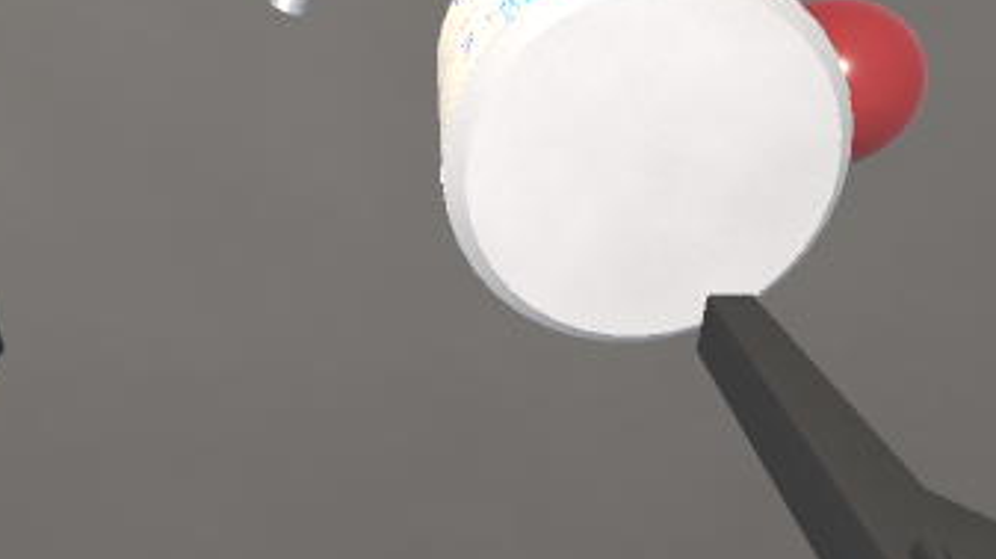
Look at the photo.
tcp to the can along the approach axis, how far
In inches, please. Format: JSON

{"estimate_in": 1.0}

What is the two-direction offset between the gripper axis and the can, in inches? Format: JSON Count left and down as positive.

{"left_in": -1.9, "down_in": -0.8}

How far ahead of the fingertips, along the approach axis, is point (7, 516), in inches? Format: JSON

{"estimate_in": 5.2}

